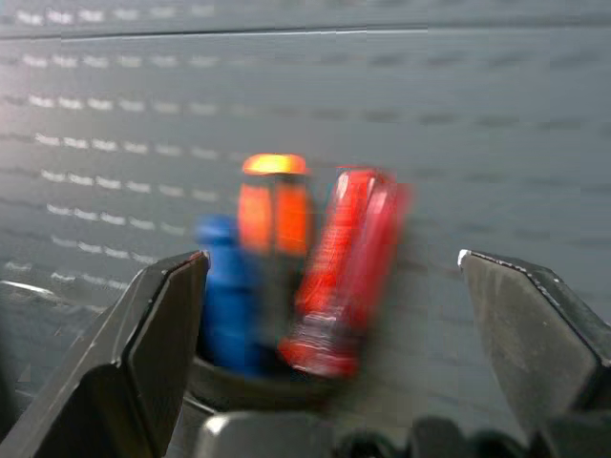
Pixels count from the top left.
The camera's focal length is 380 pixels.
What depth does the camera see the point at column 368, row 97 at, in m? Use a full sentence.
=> Seen from the camera, the point at column 368, row 97 lies at a depth of 0.21 metres.
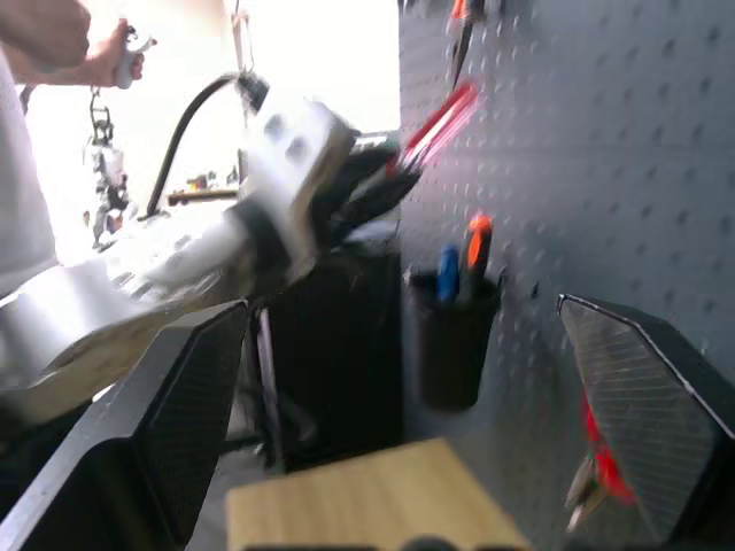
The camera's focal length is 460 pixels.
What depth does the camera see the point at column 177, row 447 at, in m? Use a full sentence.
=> Seen from the camera, the point at column 177, row 447 lies at a depth of 0.07 metres.
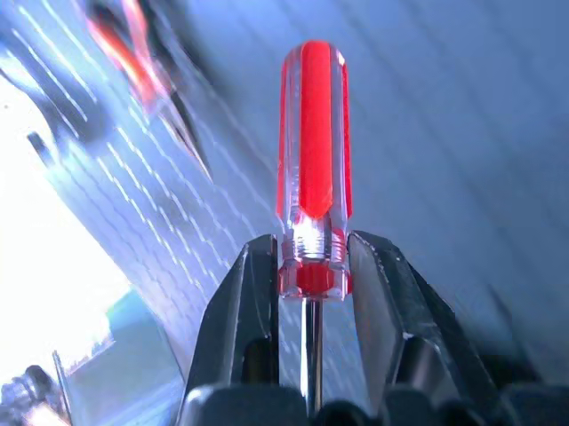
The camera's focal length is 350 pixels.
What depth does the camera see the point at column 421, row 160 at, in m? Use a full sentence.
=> Seen from the camera, the point at column 421, row 160 lies at a depth of 0.21 metres.
